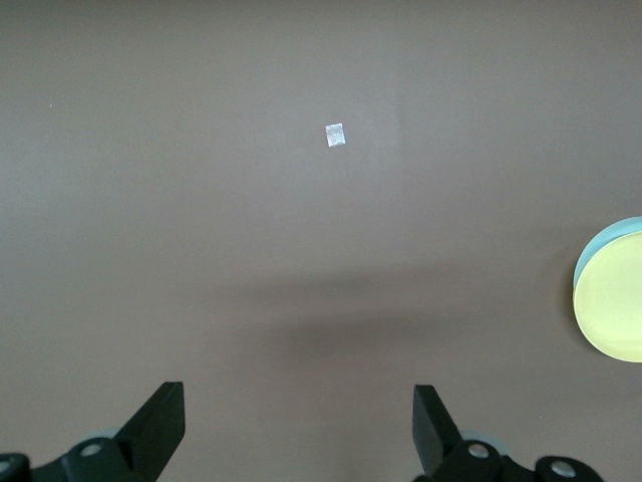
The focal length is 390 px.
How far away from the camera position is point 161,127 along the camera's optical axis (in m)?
0.564

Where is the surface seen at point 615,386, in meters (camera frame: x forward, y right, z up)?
(0.578, 0.437, -0.211)

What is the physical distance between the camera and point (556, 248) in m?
0.555

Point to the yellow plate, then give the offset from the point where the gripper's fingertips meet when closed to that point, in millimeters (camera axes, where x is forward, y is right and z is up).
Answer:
(614, 300), offset (392, 430, -18)

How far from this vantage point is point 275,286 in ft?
1.924

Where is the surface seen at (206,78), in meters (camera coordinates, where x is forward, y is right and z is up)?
(0.550, -0.168, 0.237)

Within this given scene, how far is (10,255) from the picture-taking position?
0.604m

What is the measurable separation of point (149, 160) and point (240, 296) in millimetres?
242

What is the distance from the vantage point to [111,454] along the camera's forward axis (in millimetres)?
102

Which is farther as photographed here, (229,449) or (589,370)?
(229,449)

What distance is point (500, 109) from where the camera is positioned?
53.4 cm

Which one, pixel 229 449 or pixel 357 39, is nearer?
pixel 357 39

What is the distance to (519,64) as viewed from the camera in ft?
1.718

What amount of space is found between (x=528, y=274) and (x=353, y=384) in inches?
12.09

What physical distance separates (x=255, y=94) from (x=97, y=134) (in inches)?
9.56

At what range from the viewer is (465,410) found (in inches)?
23.47

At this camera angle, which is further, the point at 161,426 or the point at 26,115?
the point at 26,115

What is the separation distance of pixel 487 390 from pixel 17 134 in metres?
0.807
